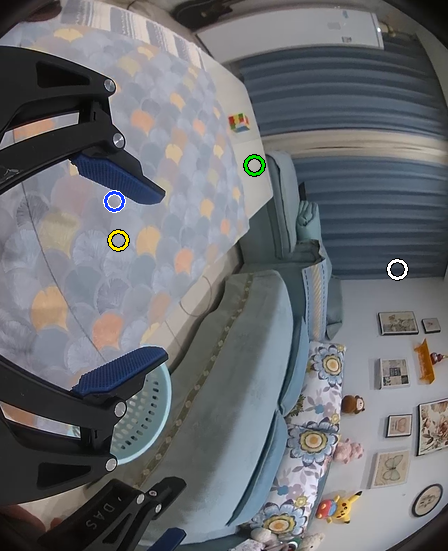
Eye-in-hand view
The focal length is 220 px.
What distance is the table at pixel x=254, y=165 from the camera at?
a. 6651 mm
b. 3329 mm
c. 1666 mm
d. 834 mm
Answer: d
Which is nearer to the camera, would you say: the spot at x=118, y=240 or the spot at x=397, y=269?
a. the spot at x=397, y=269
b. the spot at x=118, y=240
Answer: b
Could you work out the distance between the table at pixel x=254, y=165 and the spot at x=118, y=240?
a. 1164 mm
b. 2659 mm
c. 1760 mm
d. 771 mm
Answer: d
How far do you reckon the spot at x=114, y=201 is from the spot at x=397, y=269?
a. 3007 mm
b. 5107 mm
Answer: a
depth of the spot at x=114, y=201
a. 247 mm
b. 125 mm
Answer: a
